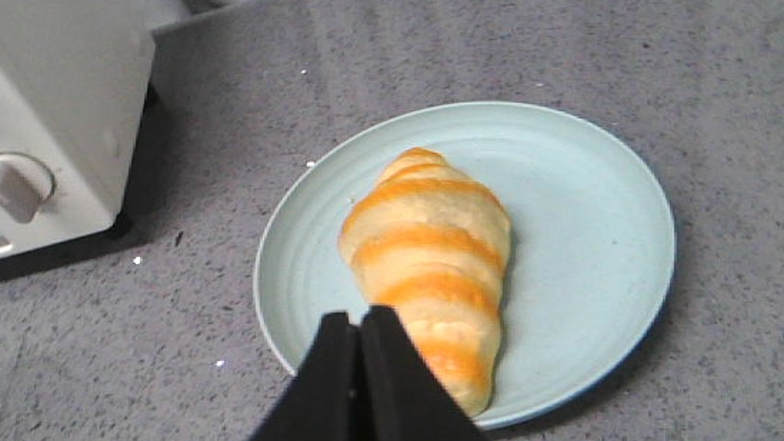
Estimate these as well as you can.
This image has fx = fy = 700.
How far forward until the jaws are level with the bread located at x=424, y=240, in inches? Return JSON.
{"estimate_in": 7.2}

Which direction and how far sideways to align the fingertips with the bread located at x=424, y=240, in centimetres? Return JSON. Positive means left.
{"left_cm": -3.0}

